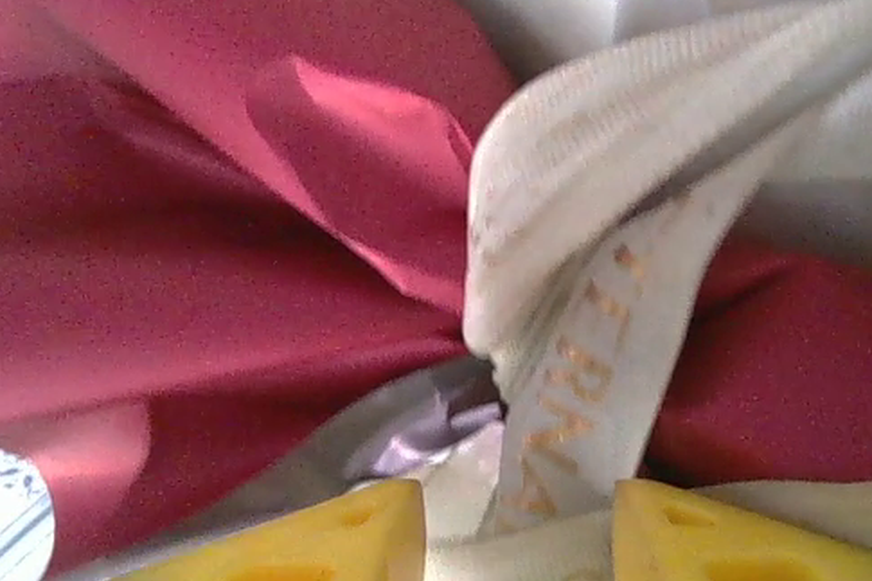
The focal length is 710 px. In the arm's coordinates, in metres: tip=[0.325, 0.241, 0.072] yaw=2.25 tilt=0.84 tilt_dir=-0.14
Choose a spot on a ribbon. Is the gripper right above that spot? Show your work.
Ribbon: at (569, 403)
Where the gripper would land: (560, 460)
Error right in the picture: about -0.002 m
Error up in the picture: about 0.003 m
Picture right, in the arm's axes = (cos(yaw), sin(yaw)) = (cos(2.25), sin(2.25)) = (-0.628, 0.778)
Picture up, in the arm's axes = (-sin(yaw), cos(yaw)) = (-0.778, -0.628)
Move = error right * picture right + error up * picture up = -0.002 * (-0.628, 0.778) + 0.003 * (-0.778, -0.628) = (-0.001, -0.003) m
Target = tip + move = (0.325, 0.241) + (-0.001, -0.003) = (0.324, 0.238) m
Length of the move = sqrt((-0.001)^2 + (-0.003)^2) = 0.003 m
Lined up (within 0.02 m)? 0.003 < 0.02, so yes
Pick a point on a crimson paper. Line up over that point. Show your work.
Crimson paper: at (155, 204)
Where the gripper would land: (560, 460)
Error right in the picture: about -0.088 m
Error up in the picture: about -0.007 m (measured parallel to the ground, though from here the point appears above the landing spot)
Picture right, in the arm's axes = (cos(yaw), sin(yaw)) = (cos(2.25), sin(2.25)) = (-0.628, 0.778)
Picture up, in the arm's axes = (-sin(yaw), cos(yaw)) = (-0.778, -0.628)
Move = error right * picture right + error up * picture up = -0.088 * (-0.628, 0.778) + (-0.007) * (-0.778, -0.628) = (0.061, -0.064) m
Target = tip + move = (0.325, 0.241) + (0.061, -0.064) = (0.386, 0.177) m
Length of the move = sqrt(0.061^2 + (-0.064)^2) = 0.088 m
Already lined up (within 0.02 m)? 0.088 >= 0.02, so no
